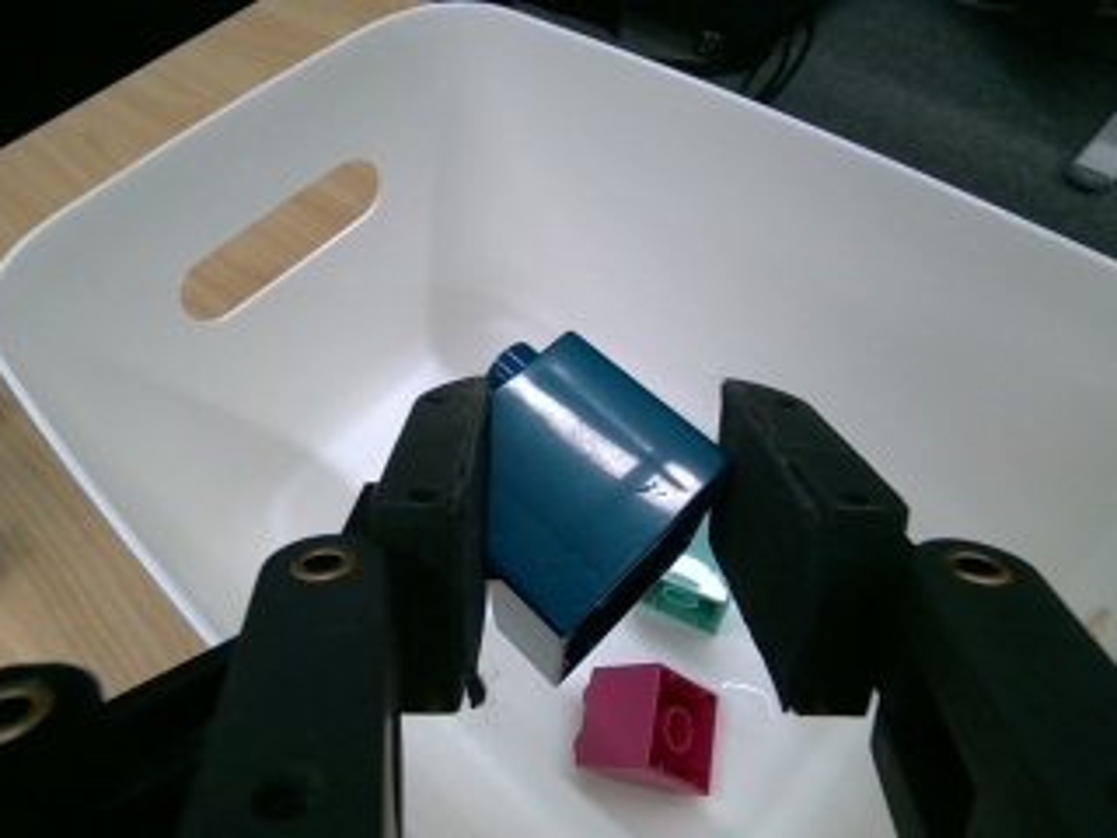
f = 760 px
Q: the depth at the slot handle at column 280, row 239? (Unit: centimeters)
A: 40.9 cm.
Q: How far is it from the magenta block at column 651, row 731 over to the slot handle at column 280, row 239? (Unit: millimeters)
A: 317 mm.
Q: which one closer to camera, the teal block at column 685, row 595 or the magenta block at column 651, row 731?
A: The magenta block.
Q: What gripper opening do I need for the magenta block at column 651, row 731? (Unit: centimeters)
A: 4.2 cm.
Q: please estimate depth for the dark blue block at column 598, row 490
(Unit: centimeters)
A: 9.4 cm.
